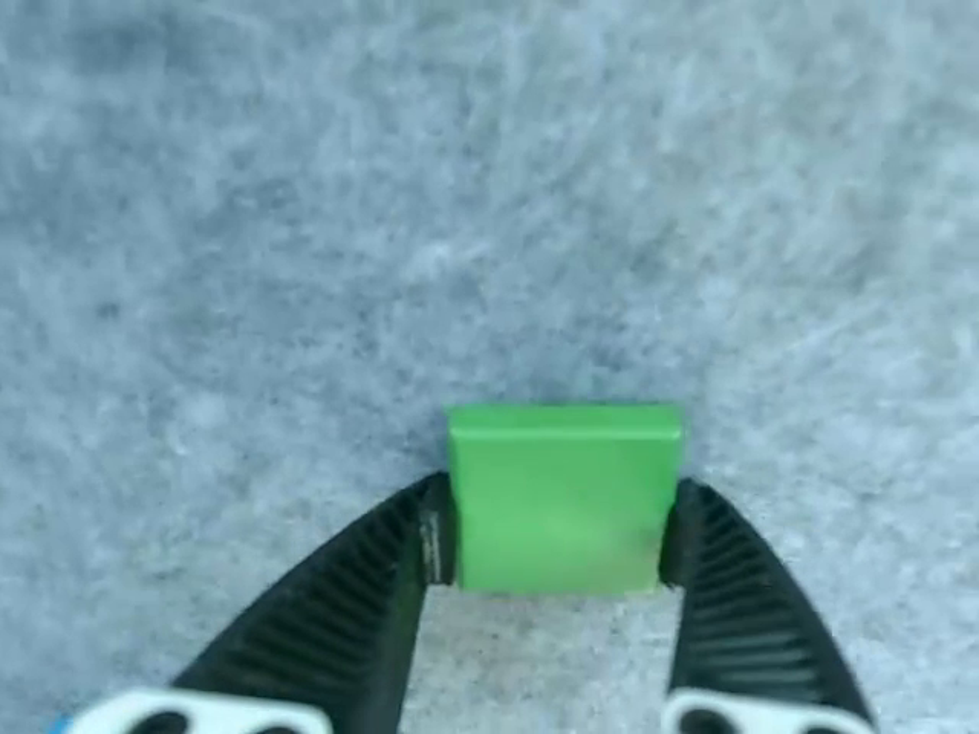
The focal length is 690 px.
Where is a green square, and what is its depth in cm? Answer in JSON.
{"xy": [562, 473], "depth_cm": 10.4}
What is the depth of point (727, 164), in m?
0.09
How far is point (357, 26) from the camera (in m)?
0.08
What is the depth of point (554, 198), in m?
0.09
